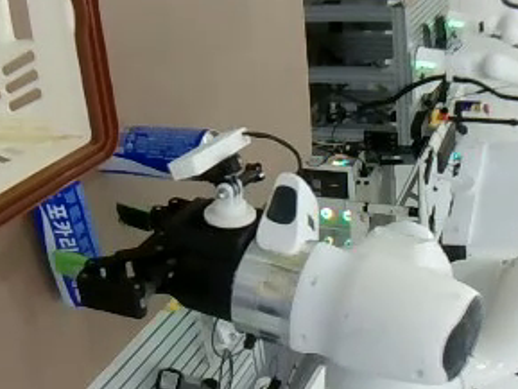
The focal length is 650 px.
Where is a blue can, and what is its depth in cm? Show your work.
Location: (146, 149)
Edges: (155, 177), (157, 128)
Size in pixels = √((157 − 155)² + (177 − 128)²) = 49 px
Physical size ≈ 4.9 cm
Depth = focal length × physical size / size in pixels = 650 × 4.9 / 49 = 65.0 cm
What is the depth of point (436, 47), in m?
2.891
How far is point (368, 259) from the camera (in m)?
0.479
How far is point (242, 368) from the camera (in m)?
1.417
